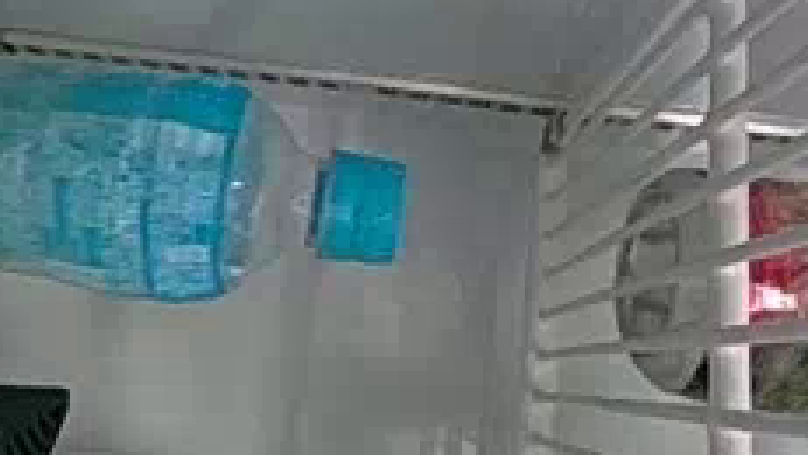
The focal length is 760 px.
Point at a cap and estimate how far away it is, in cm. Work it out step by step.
Location: (365, 208)
Endpoints: (353, 259), (364, 155)
Span in pixels = √((364 - 353)² + (259 - 155)²) = 105 px
True span ≈ 2.8 cm
Distance from the camera = focal length · true span / span in pixels = 760 · 2.8 / 105 = 20.3 cm
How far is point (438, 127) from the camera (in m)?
0.37
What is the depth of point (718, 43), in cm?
18.0
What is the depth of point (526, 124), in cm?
36.3
